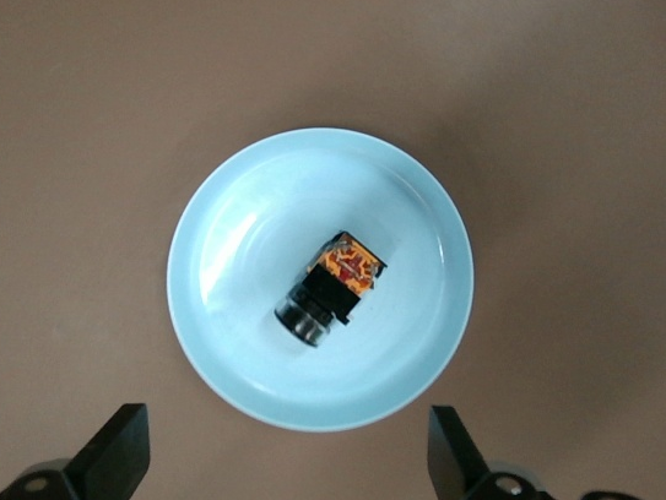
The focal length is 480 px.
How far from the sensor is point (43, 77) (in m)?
0.28

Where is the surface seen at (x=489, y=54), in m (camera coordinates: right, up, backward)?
(0.098, 0.122, -0.298)

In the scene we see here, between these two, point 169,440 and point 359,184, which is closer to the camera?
point 359,184

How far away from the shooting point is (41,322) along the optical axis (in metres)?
0.30

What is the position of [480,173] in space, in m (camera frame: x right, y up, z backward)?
(0.094, 0.049, -0.306)

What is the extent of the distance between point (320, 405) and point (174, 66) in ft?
0.76

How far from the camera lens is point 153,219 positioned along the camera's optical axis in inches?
11.68

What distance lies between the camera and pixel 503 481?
4.23 inches

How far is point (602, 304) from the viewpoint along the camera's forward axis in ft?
1.05

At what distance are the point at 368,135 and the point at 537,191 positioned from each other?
11.9 cm

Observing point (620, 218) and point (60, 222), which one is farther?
point (620, 218)

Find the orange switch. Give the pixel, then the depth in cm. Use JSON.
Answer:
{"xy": [333, 289], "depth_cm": 27.9}

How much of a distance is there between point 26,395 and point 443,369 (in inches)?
10.70

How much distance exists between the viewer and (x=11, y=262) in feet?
0.96

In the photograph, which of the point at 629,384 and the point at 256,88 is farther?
the point at 629,384

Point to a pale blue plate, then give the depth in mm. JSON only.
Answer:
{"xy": [225, 320], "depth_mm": 298}

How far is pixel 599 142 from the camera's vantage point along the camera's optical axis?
0.31 m

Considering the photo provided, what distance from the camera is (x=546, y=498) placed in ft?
0.34

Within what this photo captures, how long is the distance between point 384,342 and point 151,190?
17.7 cm
